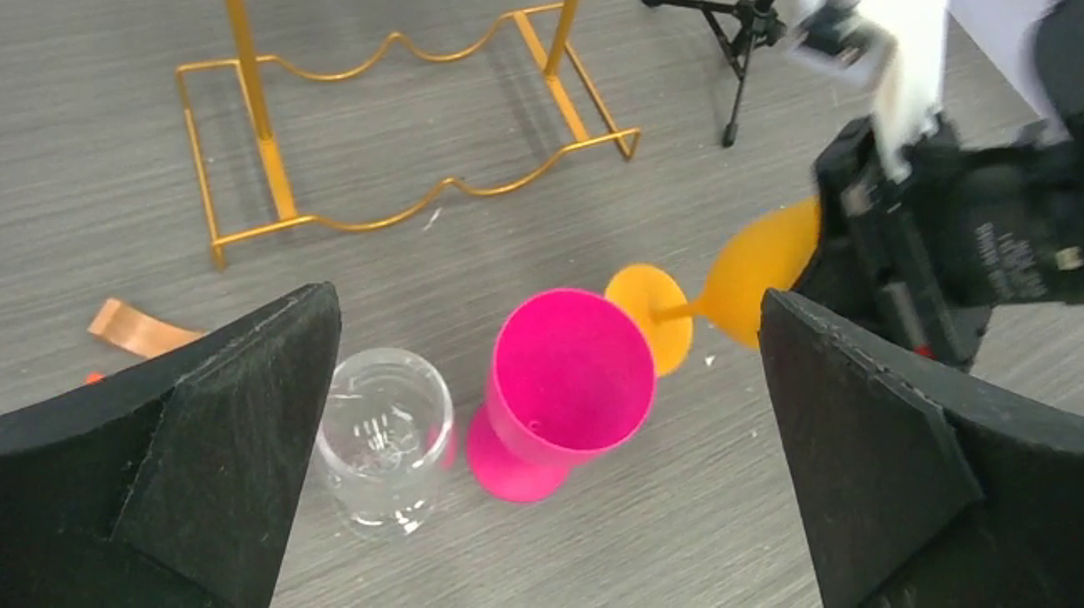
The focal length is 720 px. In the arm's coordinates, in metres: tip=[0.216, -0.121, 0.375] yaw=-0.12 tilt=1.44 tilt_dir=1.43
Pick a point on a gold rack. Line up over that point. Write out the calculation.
Gold rack: at (567, 7)
Where the gripper would land: (436, 544)
Offset right in the picture ≈ 0.057 m
Offset up in the picture ≈ 0.355 m
Picture right, in the arm's axes = (cos(yaw), sin(yaw)) = (cos(-0.12), sin(-0.12)) = (0.993, -0.120)
Picture up, in the arm's axes = (-sin(yaw), cos(yaw)) = (0.120, 0.993)
Move = offset right * picture right + offset up * picture up = 0.057 * (0.993, -0.120) + 0.355 * (0.120, 0.993) = (0.099, 0.346) m
Goal = tip + move = (0.216, -0.121) + (0.099, 0.346) = (0.315, 0.225) m
Length of the move = sqrt(0.099^2 + 0.346^2) = 0.360 m
Lined up before moving (within 0.02 m)? 0.360 >= 0.02, so no
